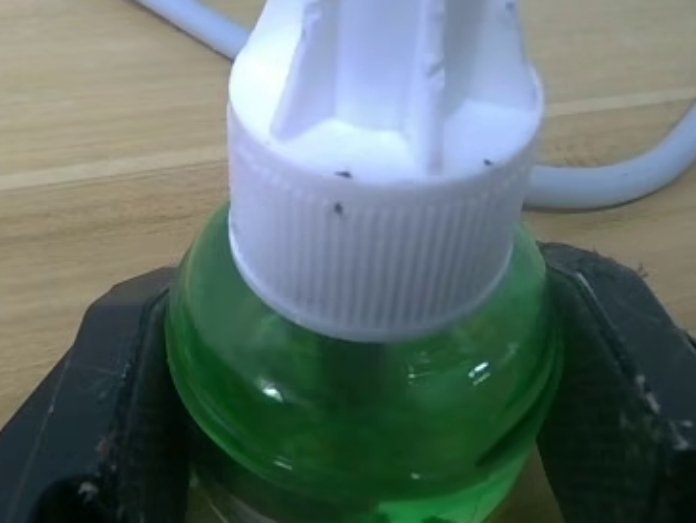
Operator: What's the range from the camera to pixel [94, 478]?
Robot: I'd estimate 6.1 centimetres.
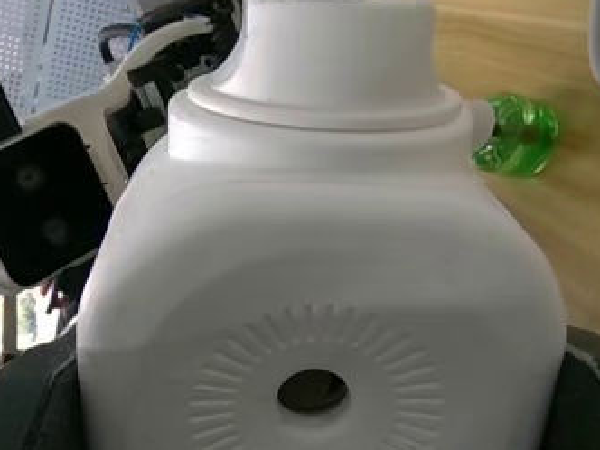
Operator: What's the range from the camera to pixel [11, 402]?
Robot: I'd estimate 7.3 centimetres.
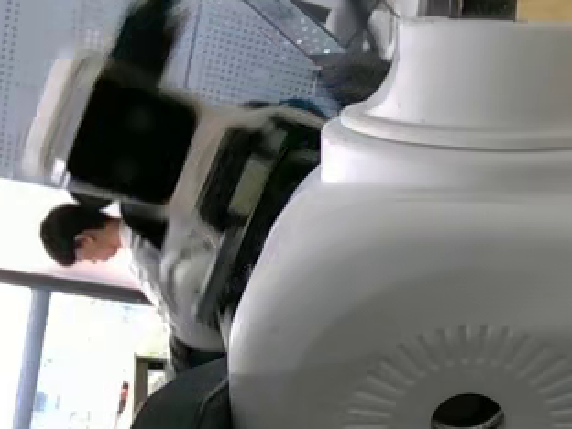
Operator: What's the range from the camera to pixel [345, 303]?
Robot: I'd estimate 7.5 centimetres.
